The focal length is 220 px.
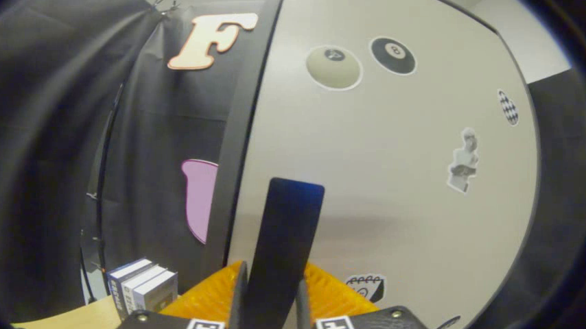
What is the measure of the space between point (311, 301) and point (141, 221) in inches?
27.31

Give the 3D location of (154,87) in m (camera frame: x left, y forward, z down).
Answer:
(0.435, 0.581, -0.292)

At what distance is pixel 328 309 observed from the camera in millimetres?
73

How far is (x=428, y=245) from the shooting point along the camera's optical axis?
14.4 centimetres

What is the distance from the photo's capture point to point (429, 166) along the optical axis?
14.9 cm

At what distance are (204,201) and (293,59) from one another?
52.9 centimetres

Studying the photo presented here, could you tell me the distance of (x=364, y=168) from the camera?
149 mm

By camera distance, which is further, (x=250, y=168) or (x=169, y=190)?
(x=169, y=190)

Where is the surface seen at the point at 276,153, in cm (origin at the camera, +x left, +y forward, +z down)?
(1.1, 14.8, -0.9)

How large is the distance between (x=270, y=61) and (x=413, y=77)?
11.7 centimetres

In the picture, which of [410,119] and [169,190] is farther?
[169,190]

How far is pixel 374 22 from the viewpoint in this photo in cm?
16.2

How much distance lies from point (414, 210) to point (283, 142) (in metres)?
0.111

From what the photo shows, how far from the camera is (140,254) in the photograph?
55.8 centimetres

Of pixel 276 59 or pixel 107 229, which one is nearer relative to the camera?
pixel 276 59

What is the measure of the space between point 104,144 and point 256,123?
720mm

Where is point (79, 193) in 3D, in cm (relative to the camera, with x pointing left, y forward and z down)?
(71.6, 49.5, 10.4)

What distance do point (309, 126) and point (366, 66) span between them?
2.99 inches

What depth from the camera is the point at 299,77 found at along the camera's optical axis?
0.504ft

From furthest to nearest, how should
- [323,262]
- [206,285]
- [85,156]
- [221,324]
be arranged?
[85,156], [323,262], [206,285], [221,324]

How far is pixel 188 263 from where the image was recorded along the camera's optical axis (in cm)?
56.5

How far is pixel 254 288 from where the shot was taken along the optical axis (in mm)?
101

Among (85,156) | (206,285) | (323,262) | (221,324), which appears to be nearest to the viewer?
(221,324)
